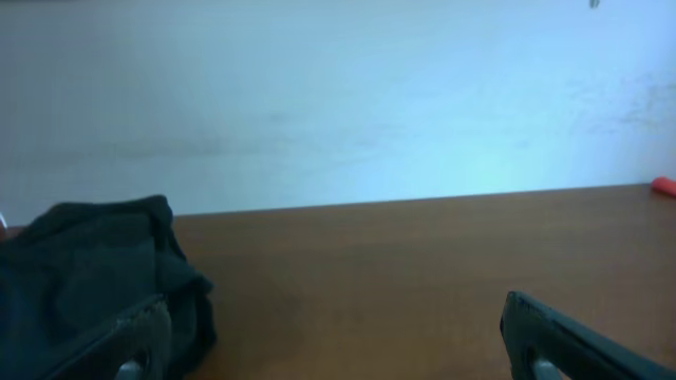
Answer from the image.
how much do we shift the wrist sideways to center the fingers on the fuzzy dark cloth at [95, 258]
Roughly 19.2 centimeters left for the fuzzy dark cloth.
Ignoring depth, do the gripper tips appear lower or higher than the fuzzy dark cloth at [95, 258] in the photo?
The gripper tips are lower in the photo.
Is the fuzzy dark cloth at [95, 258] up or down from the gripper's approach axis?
Shift down.
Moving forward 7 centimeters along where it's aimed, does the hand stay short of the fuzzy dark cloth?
yes
